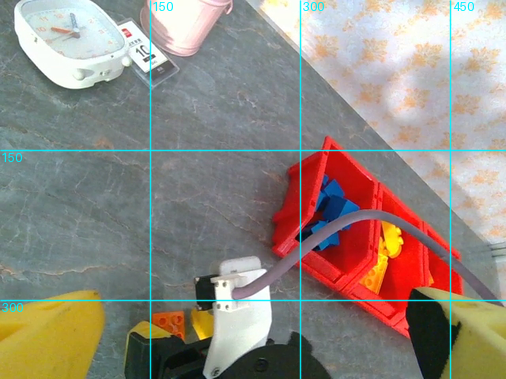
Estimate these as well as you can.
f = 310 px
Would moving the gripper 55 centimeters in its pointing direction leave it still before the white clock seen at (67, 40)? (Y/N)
N
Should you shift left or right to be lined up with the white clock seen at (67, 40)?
Should be left.
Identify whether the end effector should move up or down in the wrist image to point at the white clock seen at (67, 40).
Direction: up.
